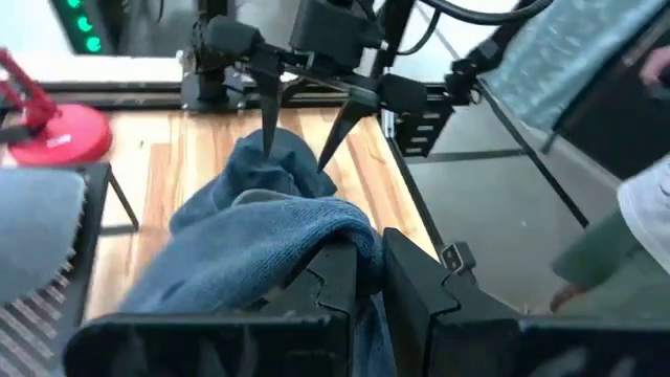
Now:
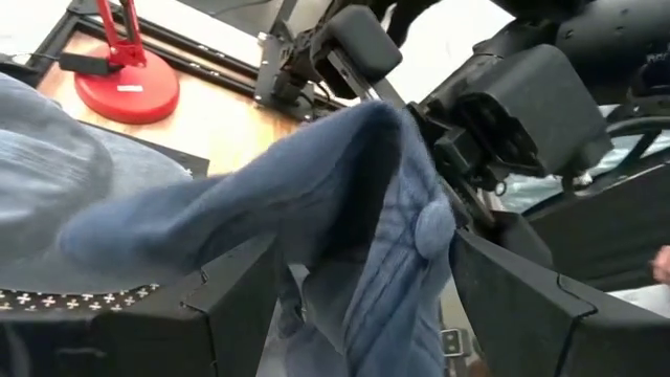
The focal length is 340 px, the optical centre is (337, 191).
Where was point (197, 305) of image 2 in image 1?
on the gripper
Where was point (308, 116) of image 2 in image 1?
[241, 104]
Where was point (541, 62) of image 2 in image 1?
moved
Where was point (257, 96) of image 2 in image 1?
[184, 106]
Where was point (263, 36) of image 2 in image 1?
[180, 53]
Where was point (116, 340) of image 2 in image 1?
on the gripper
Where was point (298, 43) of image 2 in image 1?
[190, 38]
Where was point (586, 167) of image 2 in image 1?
moved
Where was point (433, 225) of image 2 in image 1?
moved
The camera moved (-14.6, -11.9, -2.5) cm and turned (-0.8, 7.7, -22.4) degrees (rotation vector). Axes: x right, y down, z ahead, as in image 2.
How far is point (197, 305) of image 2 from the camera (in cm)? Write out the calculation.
Match in image 1: it moves with the camera, so can't triangulate
Depth ≈ 6.1 cm
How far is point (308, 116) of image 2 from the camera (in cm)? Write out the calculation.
Match in image 1: (241, 104)
Lens distortion: small
Corrected for the turn = (241, 104) rotated by (0.8, -7.7, 22.4) degrees = (234, 55)
Disparity in x = 234 − 308 = -74 px
Pixels from centre = 234 − 337 = -103 px
Depth = (focal length × move right − pixels from centre × move ahead) / disparity = (340 × (-14.6) − (-103) × (-2.5)) / (-74) = (-4964 − 257.5) / (-74) = -5221.5 / (-74) = 70.6 cm
